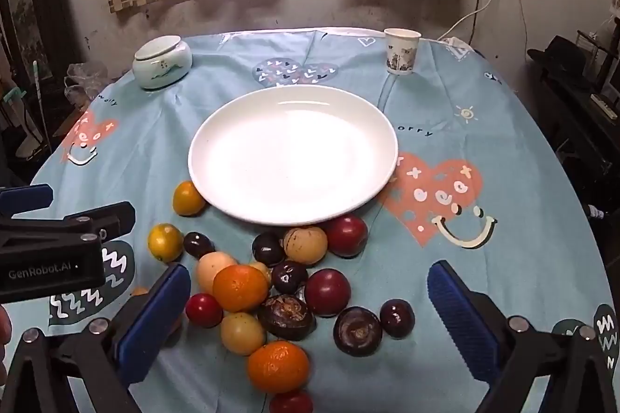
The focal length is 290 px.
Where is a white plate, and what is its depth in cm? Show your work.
Position in the image: (283, 154)
Opposite edges: (188, 165), (396, 145)
Span in the image = √((396 - 188)² + (165 - 145)²) = 209 px
True span ≈ 24.9 cm
Distance = focal length × true span / span in the image = 290 × 24.9 / 209 = 34.6 cm
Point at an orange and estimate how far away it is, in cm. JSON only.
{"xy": [278, 367], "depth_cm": 17.2}
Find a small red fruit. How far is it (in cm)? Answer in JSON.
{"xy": [291, 407], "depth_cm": 16.0}
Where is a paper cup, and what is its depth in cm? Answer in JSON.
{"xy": [402, 43], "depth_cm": 46.2}
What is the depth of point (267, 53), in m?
0.587
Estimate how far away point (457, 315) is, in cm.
8.1
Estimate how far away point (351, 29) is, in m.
0.661
